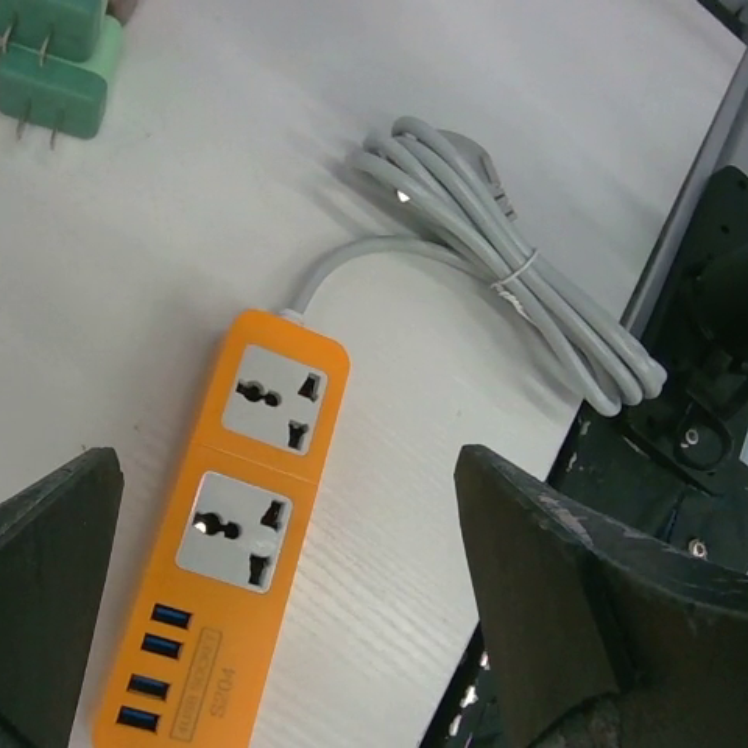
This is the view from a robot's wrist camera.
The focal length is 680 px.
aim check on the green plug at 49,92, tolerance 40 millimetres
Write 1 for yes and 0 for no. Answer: 0
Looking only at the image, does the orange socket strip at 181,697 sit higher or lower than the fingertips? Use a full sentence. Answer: The orange socket strip at 181,697 is lower in the image.
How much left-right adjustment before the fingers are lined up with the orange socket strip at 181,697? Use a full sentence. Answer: The lateral move that lines the hand up with the orange socket strip is 34 millimetres to the left.
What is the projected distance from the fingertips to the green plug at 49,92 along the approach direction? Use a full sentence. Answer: For the fingertips to be even with the green plug at 49,92, the arm must advance 170 millimetres.
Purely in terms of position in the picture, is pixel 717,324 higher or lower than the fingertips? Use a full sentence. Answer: Pixel 717,324 is higher in the picture.
